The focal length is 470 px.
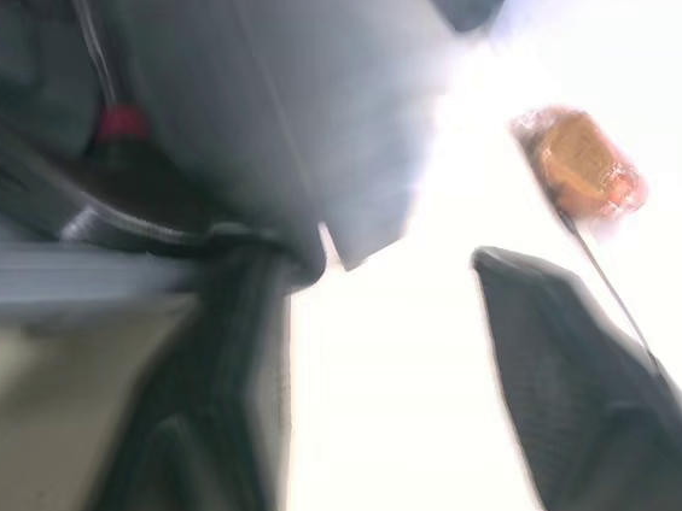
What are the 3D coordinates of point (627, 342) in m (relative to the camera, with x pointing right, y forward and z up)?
(0.040, 0.066, -0.012)

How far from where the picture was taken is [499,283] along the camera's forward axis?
0.272 feet

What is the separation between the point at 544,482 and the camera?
7.0 centimetres

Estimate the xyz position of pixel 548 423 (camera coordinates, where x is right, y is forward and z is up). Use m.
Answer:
(0.030, 0.068, -0.025)

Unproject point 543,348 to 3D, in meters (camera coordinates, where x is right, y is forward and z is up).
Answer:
(0.030, 0.069, -0.014)

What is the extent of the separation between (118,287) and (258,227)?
2.7 centimetres

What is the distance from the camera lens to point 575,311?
0.068m

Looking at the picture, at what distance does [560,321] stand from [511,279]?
0.53 inches

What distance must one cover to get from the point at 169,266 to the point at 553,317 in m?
0.060

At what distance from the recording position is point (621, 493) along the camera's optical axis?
0.060 meters

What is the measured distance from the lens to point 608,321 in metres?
0.070

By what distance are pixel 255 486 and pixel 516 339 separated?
0.046 metres

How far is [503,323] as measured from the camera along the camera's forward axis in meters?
0.081

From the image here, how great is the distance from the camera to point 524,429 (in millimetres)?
75

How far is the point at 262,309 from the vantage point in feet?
0.225

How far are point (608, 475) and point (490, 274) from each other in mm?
36

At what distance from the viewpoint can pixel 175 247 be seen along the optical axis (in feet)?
0.253
